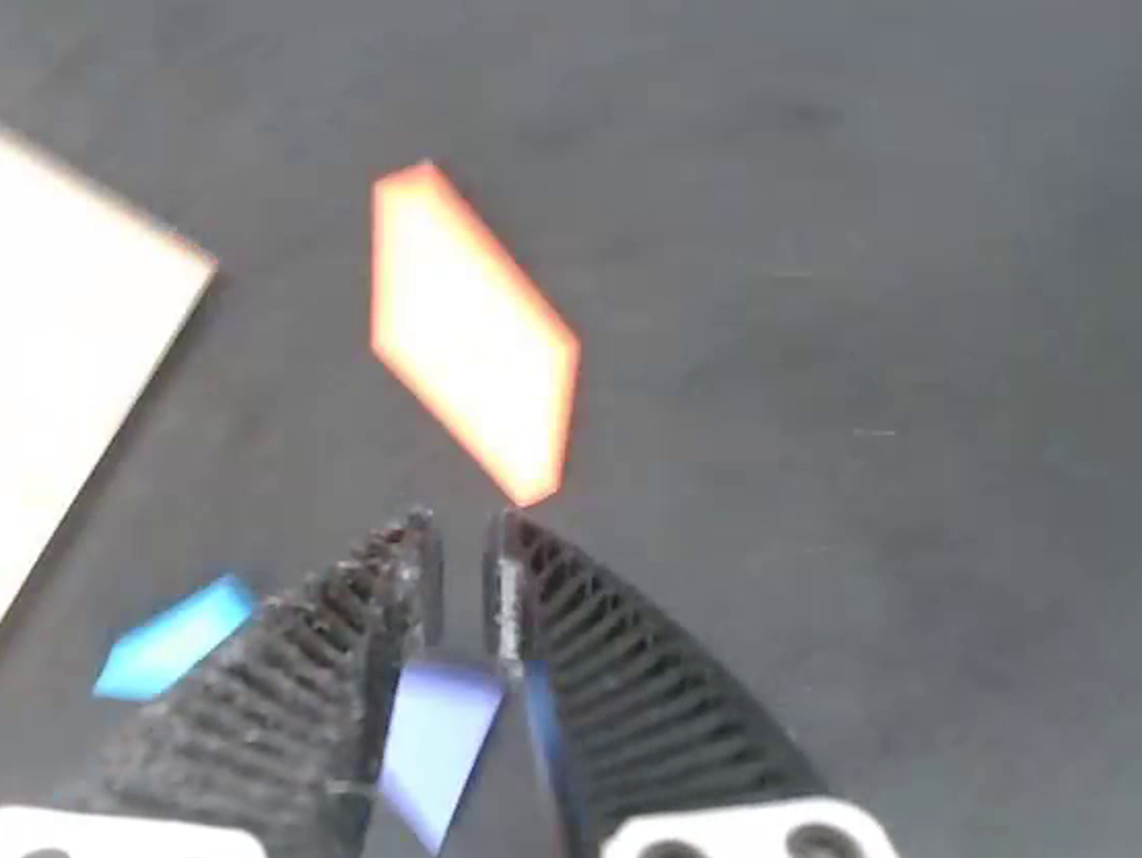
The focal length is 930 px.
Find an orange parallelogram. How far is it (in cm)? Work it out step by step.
Location: (466, 331)
Edges: (374, 221), (564, 452)
Size in pixels = √((564 − 374)² + (452 − 221)²) = 299 px
Real size ≈ 6.5 cm
Depth = focal length × real size ÷ size in pixels = 930 × 6.5 ÷ 299 = 20.2 cm
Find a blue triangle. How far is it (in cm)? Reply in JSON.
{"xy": [151, 656], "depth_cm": 21.6}
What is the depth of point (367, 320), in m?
0.198
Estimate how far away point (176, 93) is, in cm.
18.0
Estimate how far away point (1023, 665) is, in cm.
24.1
